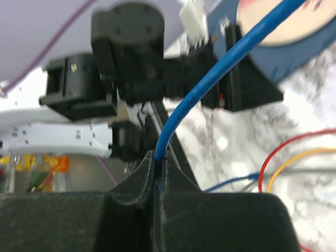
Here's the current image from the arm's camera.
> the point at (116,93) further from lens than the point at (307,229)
no
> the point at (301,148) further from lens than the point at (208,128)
no
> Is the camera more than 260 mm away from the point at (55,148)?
yes
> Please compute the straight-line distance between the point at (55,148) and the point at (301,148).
about 449 mm
